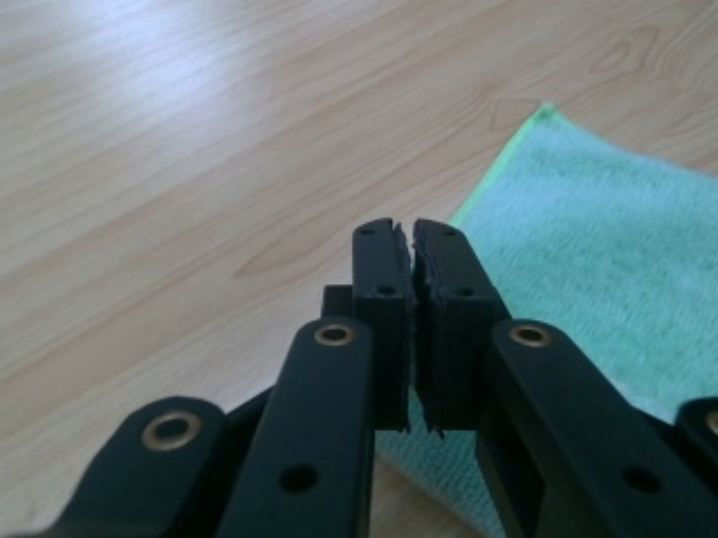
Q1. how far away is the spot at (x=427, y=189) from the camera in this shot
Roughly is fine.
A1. 19cm

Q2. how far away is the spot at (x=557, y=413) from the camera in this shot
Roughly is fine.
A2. 6cm

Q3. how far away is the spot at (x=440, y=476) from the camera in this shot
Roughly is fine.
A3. 13cm

